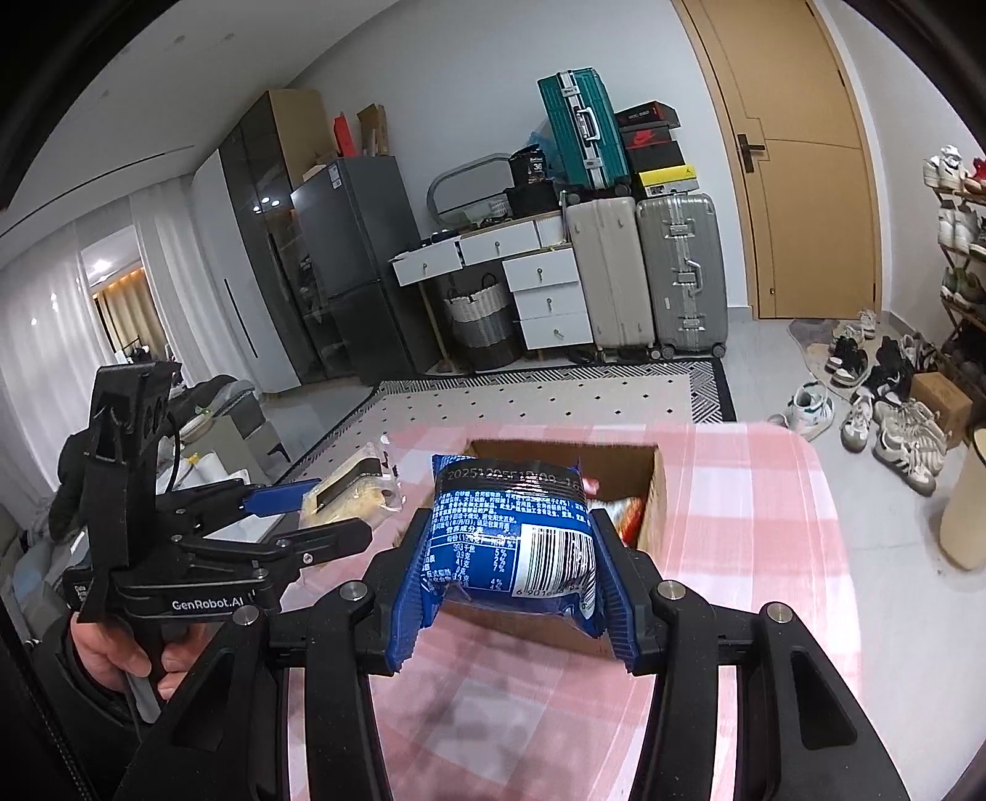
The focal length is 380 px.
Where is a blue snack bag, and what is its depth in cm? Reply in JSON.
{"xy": [511, 529], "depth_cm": 9.6}
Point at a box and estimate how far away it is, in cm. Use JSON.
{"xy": [628, 471], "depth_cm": 33.2}
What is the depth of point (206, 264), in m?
2.198
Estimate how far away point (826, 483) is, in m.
0.310
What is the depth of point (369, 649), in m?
0.060
